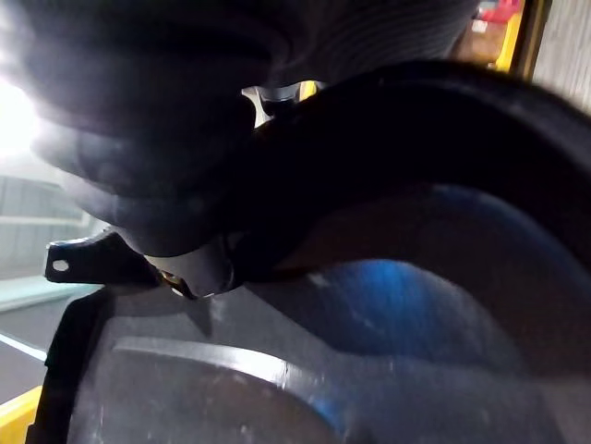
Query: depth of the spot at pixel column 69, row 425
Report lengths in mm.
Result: approximately 160 millimetres
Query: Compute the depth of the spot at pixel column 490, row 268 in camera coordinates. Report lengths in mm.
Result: approximately 96 millimetres
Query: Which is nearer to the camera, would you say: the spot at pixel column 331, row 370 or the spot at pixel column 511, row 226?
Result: the spot at pixel column 511, row 226
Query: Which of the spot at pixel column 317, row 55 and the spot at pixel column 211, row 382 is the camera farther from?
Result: the spot at pixel column 211, row 382
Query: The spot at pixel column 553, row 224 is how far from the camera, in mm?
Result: approximately 87 millimetres
